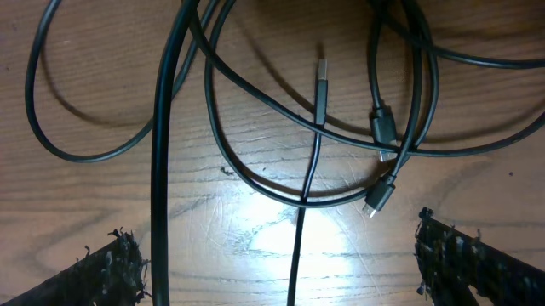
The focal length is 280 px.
Is the plug near column 383, row 188 inside 19 centimeters of the manipulator's finger tips? Return a boolean.
true
